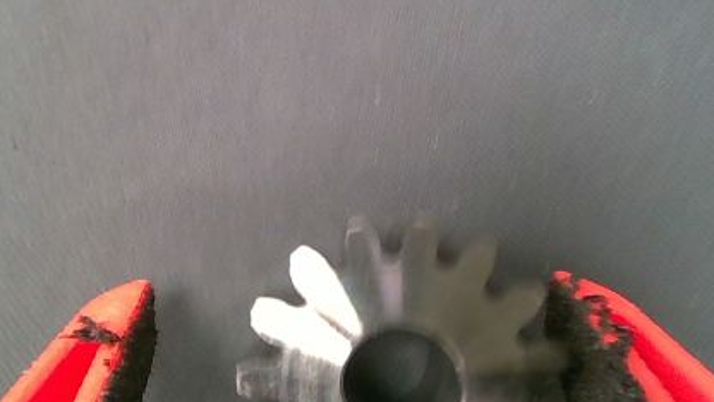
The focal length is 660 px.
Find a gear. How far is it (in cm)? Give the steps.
Position in the image: (404, 390)
Endpoints: (237, 382), (556, 382)
Apparent size = 556 - 237 = 319 px
Actual size ≈ 4.2 cm
Depth = focal length * actual size / apparent size = 660 * 4.2 / 319 = 8.7 cm
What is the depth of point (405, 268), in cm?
8.1
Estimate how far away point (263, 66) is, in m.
0.111
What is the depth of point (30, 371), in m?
0.070
